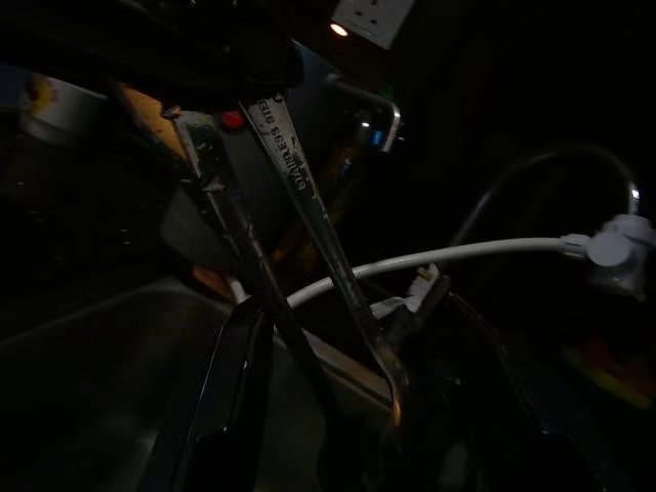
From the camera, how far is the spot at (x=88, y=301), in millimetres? 324mm, roughly.
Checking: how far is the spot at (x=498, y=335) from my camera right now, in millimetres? I'd estimate 86mm.
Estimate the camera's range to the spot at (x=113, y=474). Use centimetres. Maybe 40cm.
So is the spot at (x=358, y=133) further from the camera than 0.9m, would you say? No
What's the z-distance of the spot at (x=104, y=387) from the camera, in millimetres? 390mm.
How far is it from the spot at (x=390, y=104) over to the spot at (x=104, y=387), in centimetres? 37cm
